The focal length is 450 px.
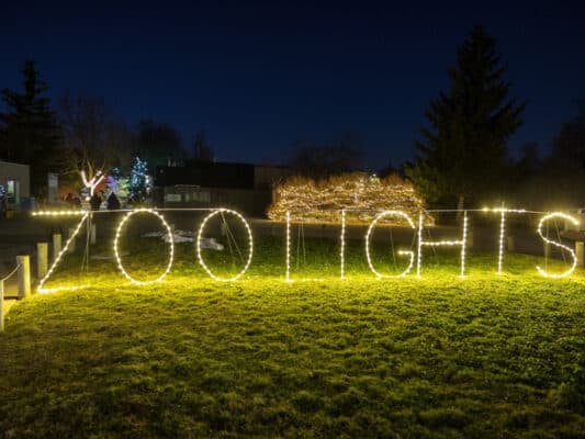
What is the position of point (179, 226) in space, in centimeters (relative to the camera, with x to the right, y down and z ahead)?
(-642, 41, 2552)

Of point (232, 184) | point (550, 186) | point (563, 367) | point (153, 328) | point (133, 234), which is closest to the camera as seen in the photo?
point (563, 367)

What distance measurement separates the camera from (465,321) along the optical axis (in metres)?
6.49

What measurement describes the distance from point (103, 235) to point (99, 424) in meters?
16.0

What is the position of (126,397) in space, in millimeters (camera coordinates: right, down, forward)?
(-1501, 1615, 4072)

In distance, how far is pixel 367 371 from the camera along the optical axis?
183 inches

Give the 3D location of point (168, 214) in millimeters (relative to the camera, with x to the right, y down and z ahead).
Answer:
(-11554, -458, 41888)

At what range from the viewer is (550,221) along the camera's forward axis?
90.2 ft

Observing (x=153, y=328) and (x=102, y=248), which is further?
(x=102, y=248)

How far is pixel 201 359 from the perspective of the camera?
4970mm

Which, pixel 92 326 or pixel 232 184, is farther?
pixel 232 184

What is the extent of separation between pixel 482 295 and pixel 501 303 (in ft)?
1.87

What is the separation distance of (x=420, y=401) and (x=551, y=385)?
142 cm

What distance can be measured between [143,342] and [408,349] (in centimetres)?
321

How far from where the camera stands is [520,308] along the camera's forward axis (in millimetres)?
7242

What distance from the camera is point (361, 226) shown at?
26.9m

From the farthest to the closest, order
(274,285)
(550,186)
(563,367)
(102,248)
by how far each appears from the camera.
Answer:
(550,186)
(102,248)
(274,285)
(563,367)

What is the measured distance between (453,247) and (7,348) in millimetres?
14179

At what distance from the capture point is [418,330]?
19.6 ft

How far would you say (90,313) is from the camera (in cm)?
690

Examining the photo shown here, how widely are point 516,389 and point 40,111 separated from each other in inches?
2261

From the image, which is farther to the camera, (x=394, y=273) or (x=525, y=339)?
(x=394, y=273)

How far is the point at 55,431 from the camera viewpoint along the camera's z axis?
3551mm
